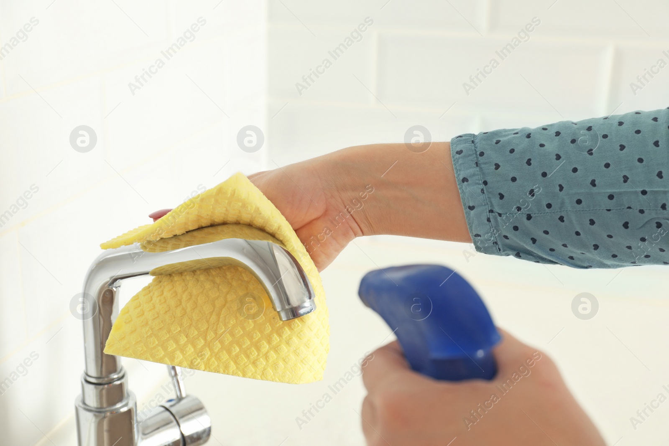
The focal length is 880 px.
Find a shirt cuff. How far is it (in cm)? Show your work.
Pixel: (473, 194)
Edge pixels: (459, 136), (488, 253)
Span in the image = √((488 - 459)² + (253 - 136)²) = 121 px
True span ≈ 10.1 cm
Distance = focal length × true span / span in the image = 880 × 10.1 / 121 = 73.5 cm
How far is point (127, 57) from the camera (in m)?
0.81
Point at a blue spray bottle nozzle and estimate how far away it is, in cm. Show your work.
Pixel: (434, 319)
Edge pixels: (375, 270), (496, 372)
Span in the image = √((496 - 375)² + (372 - 270)²) = 158 px
True span ≈ 9.5 cm
Distance = focal length × true span / span in the image = 880 × 9.5 / 158 = 52.9 cm
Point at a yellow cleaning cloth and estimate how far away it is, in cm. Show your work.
Pixel: (220, 295)
Edge pixels: (144, 225), (311, 382)
Span in the image = √((311 - 144)² + (382 - 225)²) = 229 px
True span ≈ 15.9 cm
Distance = focal length × true span / span in the image = 880 × 15.9 / 229 = 61.1 cm
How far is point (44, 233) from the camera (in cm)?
72.0
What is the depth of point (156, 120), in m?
0.88
